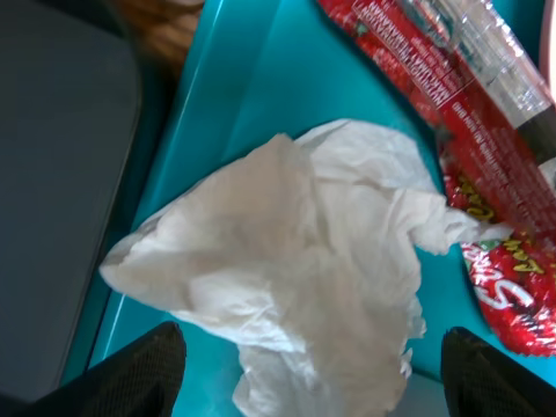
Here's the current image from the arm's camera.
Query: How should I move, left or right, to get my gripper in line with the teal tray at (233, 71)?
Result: left
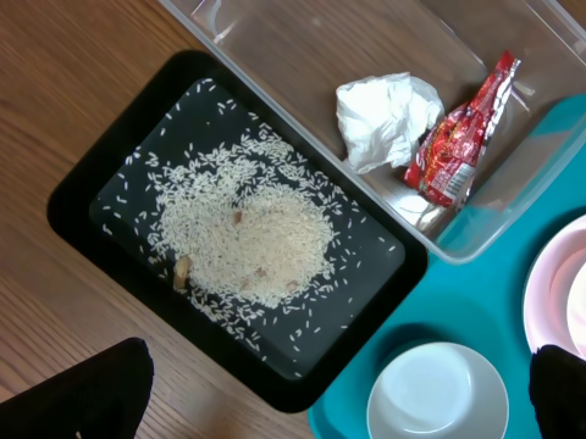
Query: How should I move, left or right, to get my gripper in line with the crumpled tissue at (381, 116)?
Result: right
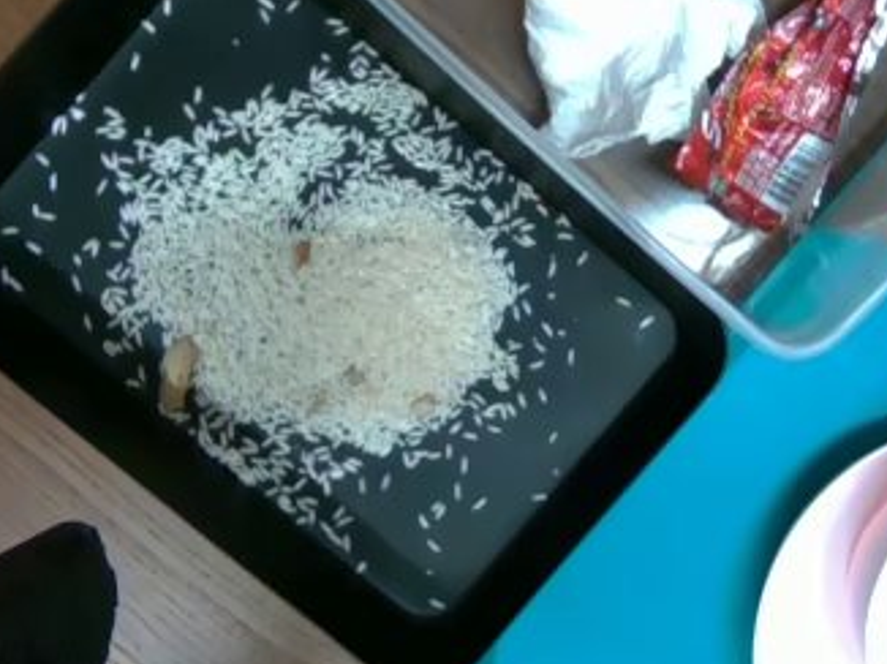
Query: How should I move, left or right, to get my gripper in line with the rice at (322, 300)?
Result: left
